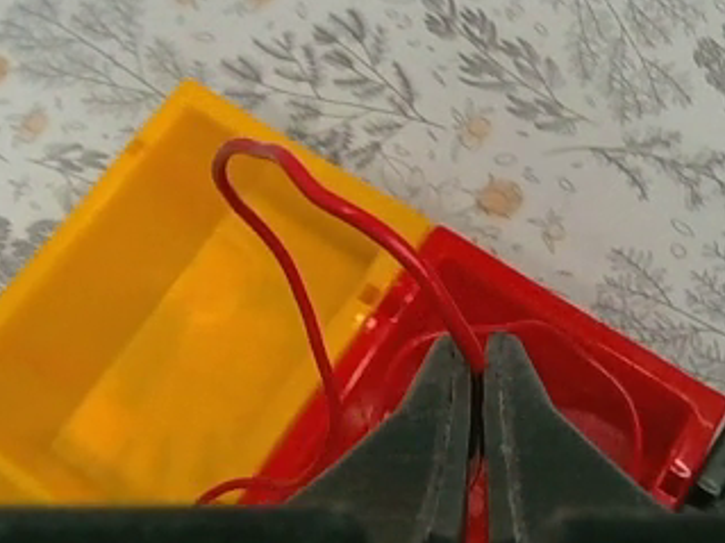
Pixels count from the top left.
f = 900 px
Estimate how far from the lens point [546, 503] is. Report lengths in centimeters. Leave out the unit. 7.8
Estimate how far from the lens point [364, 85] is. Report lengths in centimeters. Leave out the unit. 43.7
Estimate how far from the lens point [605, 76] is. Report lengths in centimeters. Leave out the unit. 41.4
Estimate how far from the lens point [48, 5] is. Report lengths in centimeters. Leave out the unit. 49.0
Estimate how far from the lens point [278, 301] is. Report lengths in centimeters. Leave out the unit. 40.6
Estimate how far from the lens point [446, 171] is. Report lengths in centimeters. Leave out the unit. 41.4
